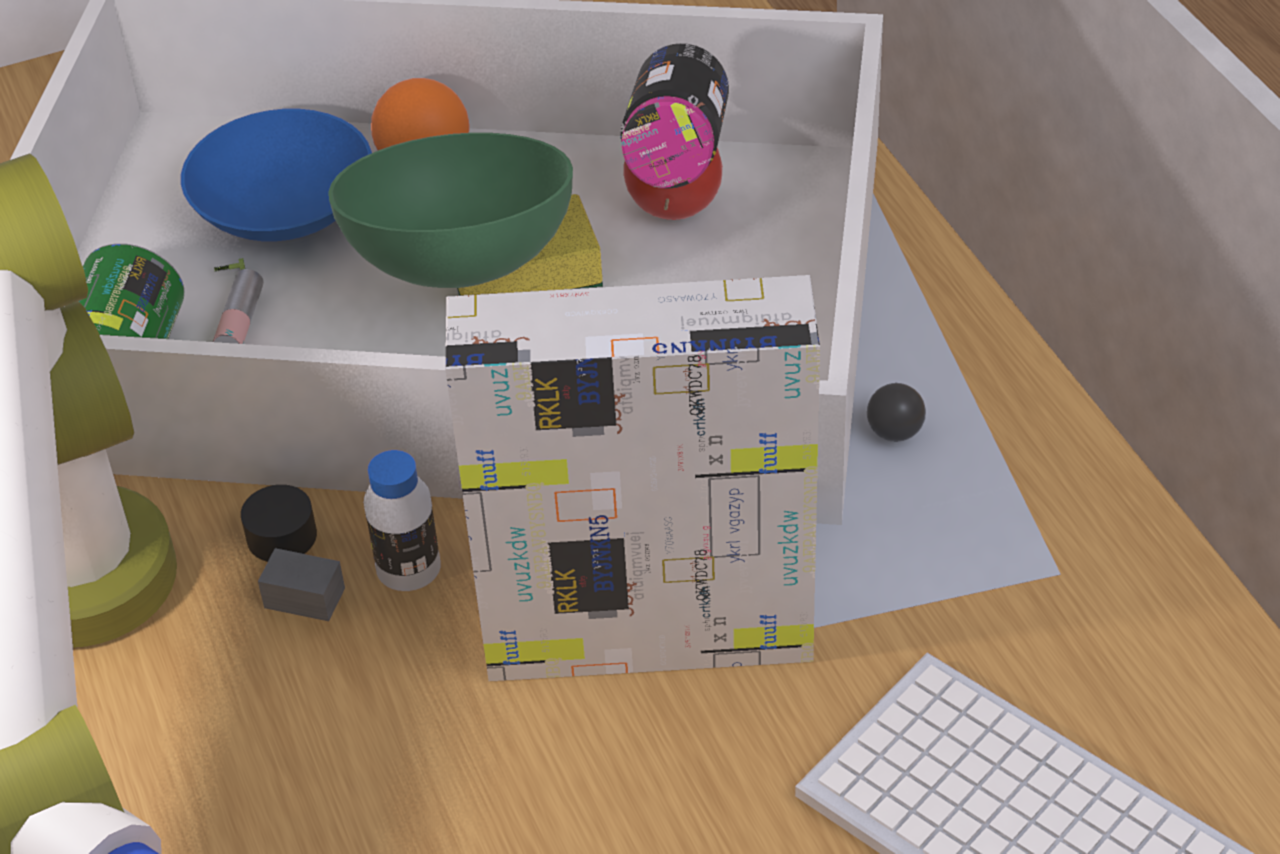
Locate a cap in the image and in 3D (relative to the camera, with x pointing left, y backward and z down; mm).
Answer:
(278, 521), at (235, -1510, 62)

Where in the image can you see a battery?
[239, 307]

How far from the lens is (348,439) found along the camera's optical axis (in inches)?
60.03

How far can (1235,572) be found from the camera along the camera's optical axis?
1.860 m

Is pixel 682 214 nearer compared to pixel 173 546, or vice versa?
pixel 173 546

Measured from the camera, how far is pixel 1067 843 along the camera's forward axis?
1326mm

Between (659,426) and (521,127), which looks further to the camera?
(521,127)

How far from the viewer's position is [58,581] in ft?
4.081

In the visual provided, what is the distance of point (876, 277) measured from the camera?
1689mm

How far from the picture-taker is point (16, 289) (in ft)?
4.266

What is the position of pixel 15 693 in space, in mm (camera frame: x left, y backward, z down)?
(322, -1196, 137)

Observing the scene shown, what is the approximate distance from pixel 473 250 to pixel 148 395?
233 millimetres

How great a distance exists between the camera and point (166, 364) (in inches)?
58.90

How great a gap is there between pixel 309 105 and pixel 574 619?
607 mm

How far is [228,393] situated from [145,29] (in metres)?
0.422

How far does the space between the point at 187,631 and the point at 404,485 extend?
0.176m

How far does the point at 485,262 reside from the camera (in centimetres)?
155.6

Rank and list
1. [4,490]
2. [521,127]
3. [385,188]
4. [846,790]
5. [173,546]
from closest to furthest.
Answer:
[4,490]
[846,790]
[173,546]
[385,188]
[521,127]

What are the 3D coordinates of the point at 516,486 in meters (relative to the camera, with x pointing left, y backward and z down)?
(0.070, -1.317, 0.034)
